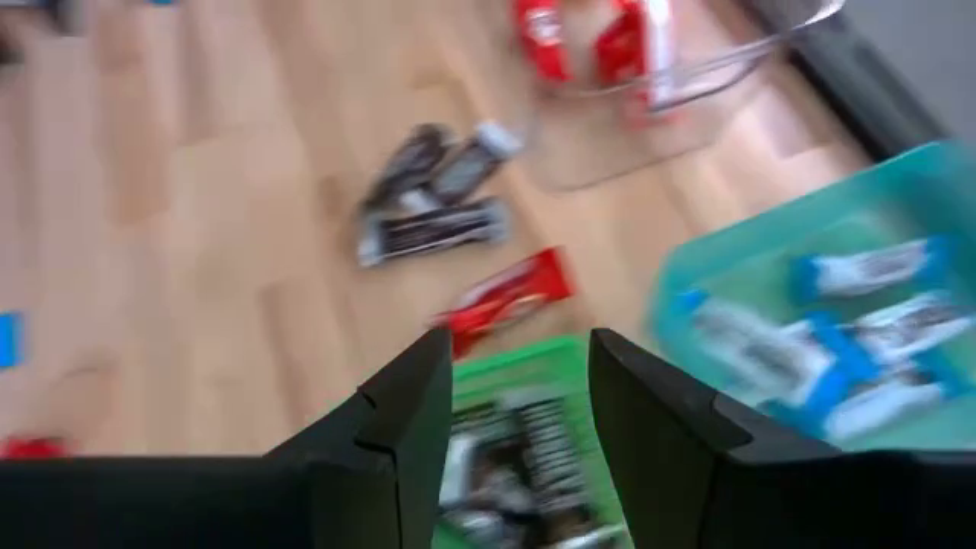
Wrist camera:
Does the green basket seen at (546,365) lie within 0.3 meters of the gripper's fingertips in a direct line? True or false? -> true
Is the teal bin seen at (906,200) situated within 0.7 meters of the tips of the gripper's fingers, straight-line? True or false? -> true
